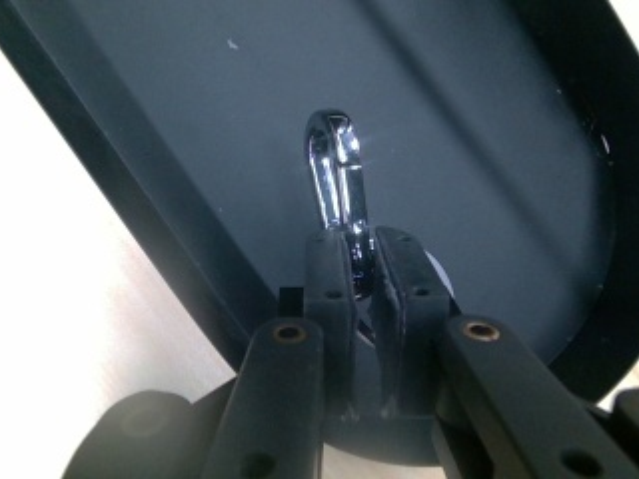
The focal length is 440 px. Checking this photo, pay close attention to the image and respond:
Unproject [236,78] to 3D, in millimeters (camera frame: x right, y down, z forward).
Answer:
(-30, -58, 155)

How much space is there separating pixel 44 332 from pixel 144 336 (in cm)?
3.6

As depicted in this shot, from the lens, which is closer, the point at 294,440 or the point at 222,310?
the point at 294,440

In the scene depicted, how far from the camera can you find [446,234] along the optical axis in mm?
159

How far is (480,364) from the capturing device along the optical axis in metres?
0.064

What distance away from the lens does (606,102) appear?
148 millimetres

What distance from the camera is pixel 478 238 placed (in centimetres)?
15.9

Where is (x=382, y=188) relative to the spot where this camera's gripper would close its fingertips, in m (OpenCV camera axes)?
(0.014, -0.025, 0.046)

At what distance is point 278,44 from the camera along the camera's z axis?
155mm

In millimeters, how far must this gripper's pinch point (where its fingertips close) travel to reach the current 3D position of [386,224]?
50

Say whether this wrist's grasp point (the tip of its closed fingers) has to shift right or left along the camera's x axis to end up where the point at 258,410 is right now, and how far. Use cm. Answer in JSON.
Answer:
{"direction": "left", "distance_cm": 1.7}

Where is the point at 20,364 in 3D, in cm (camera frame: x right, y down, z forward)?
(-10.9, 4.6, 15.8)

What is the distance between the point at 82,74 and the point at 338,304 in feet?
0.448

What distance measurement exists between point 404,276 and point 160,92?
0.118 metres

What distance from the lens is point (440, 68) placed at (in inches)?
6.13

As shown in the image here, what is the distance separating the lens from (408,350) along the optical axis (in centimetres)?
7.9

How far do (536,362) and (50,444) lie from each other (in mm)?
172

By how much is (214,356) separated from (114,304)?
41mm

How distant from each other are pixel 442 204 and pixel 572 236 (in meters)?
0.050

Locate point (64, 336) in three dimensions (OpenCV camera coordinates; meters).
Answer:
(-0.093, 0.035, 0.158)

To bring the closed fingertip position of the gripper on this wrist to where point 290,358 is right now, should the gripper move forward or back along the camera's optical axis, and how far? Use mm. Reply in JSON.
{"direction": "back", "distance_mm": 46}

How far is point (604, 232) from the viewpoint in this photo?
159mm

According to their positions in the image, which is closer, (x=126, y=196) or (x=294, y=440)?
(x=294, y=440)

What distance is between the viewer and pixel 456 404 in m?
0.071

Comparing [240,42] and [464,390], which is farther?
[240,42]
